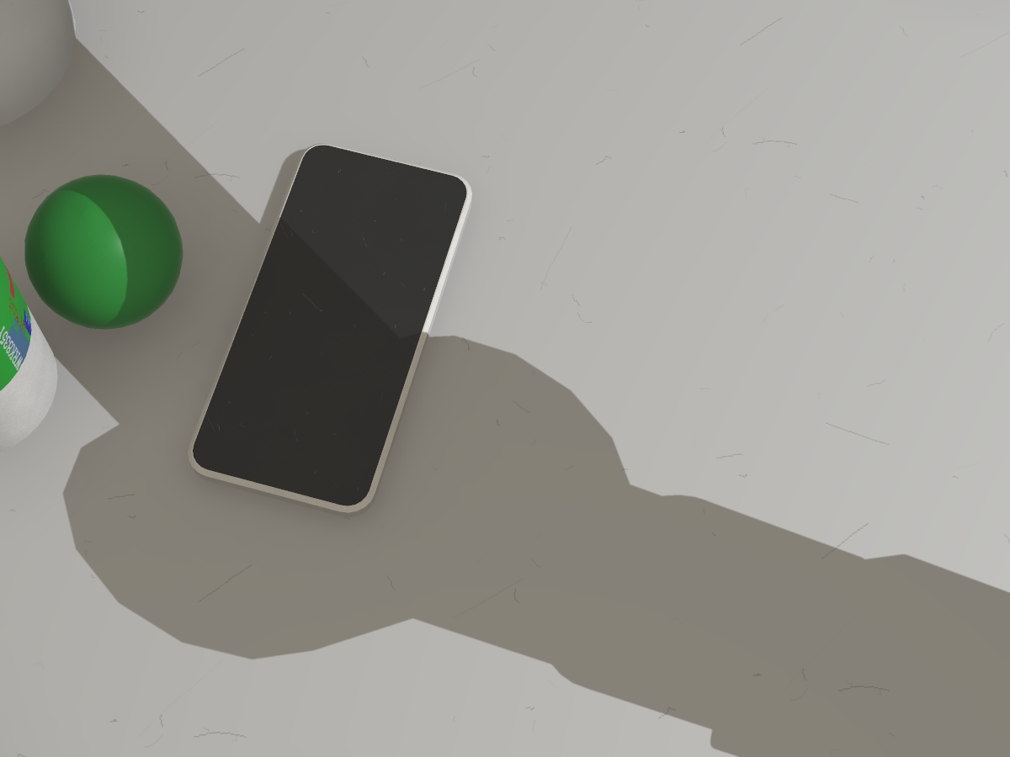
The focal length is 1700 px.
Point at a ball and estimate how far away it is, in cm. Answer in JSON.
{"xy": [103, 251], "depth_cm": 59.7}
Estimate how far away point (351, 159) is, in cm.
66.5
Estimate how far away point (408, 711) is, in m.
0.584
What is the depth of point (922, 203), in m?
0.668
